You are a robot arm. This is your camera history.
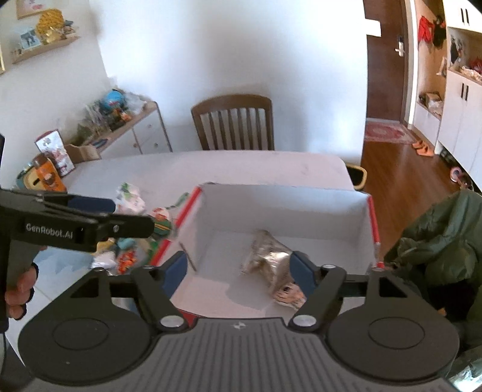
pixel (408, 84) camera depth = 192.6cm.
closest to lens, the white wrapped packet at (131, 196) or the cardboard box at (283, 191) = The cardboard box.
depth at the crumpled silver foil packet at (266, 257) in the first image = 32.0cm.
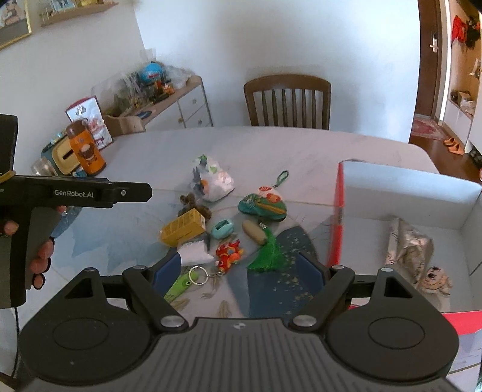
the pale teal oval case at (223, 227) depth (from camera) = 36.8cm.
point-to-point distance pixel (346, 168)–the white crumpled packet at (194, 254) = 26.6cm.
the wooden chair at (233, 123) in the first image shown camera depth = 124.7cm.
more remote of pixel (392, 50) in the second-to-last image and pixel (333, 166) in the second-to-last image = Pixel (392, 50) in the second-to-last image.
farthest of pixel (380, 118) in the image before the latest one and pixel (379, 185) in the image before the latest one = Pixel (380, 118) in the image before the latest one.
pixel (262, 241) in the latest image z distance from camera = 34.3cm.
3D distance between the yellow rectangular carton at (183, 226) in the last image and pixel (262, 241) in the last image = 12.8cm.
